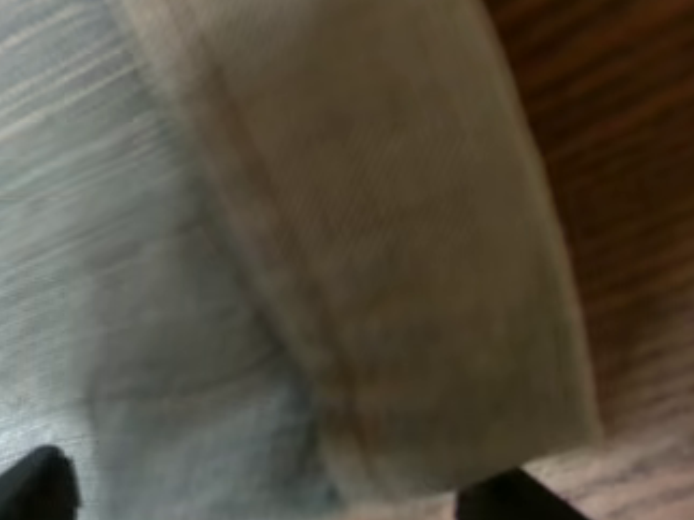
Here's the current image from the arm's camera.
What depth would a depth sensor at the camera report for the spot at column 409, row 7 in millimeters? 77 mm
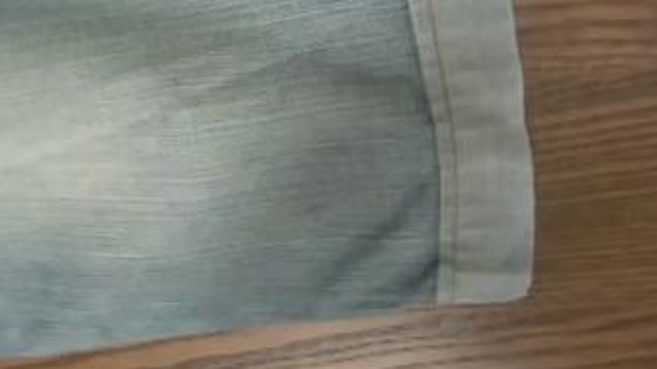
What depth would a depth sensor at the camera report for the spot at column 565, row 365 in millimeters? 300 mm
